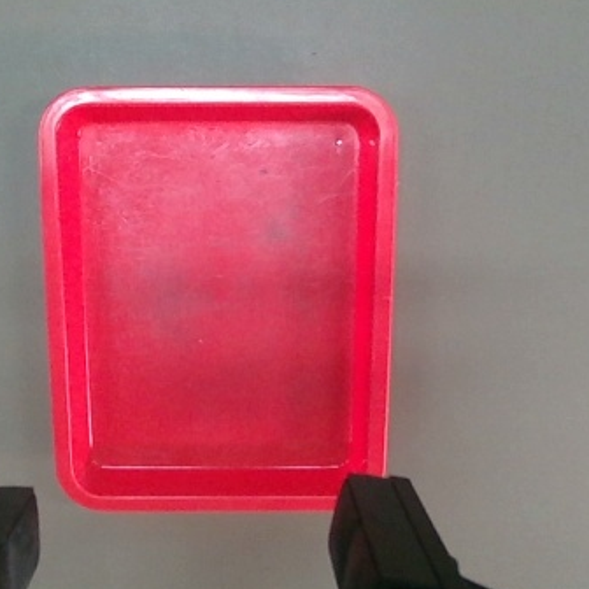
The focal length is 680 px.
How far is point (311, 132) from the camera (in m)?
0.524
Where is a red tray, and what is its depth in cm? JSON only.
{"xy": [219, 218], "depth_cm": 53.6}
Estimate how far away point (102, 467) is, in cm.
57.2
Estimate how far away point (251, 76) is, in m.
0.518
